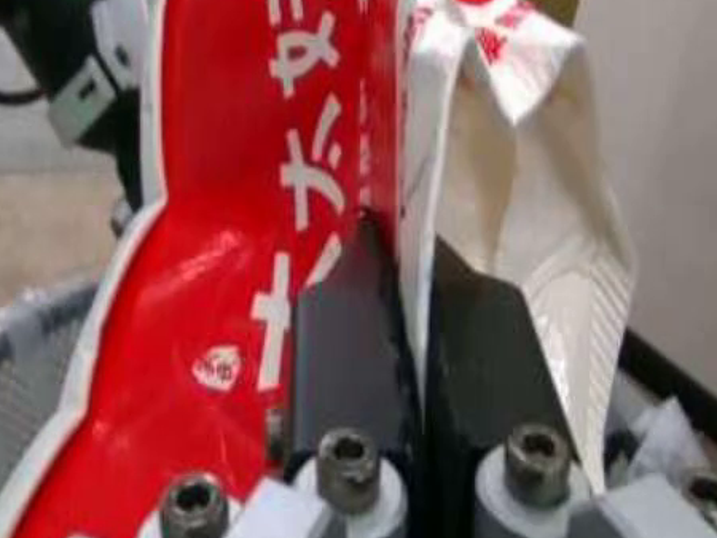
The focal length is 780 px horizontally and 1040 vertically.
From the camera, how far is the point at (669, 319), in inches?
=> about 53.1 in
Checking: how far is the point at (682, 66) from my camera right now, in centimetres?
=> about 129.1 cm
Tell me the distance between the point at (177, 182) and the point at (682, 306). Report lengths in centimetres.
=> about 130.6 cm
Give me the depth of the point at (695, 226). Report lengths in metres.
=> about 1.297 m
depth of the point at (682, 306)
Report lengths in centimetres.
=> about 132.9 cm
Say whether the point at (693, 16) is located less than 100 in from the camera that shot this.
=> yep
